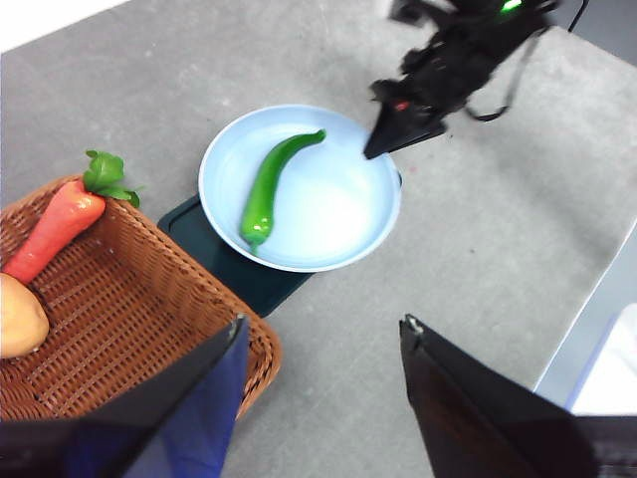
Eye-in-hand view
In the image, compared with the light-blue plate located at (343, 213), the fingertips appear lower.
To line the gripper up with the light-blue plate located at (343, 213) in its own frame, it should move 21 mm to the right and 83 mm down.
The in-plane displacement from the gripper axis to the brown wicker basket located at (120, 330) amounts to 189 mm to the left and 153 mm down.
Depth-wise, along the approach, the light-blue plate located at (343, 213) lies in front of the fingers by 386 mm.
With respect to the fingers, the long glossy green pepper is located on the left.
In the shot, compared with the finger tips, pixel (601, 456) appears lower.
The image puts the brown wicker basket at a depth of 419 mm.
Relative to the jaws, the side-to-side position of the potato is 250 mm to the left.
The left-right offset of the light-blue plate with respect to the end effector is 21 mm to the right.
